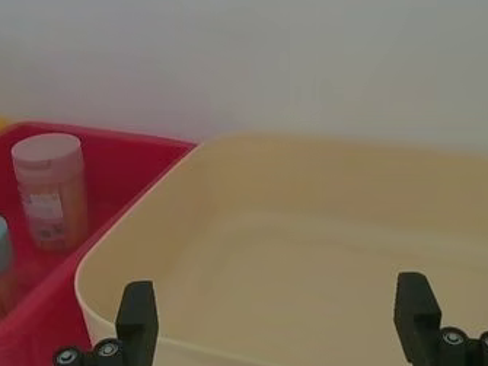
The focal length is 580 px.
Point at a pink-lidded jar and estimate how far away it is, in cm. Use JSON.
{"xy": [48, 159], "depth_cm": 40.2}
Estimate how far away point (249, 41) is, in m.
0.448
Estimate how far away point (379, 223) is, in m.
0.457
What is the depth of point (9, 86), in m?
0.520
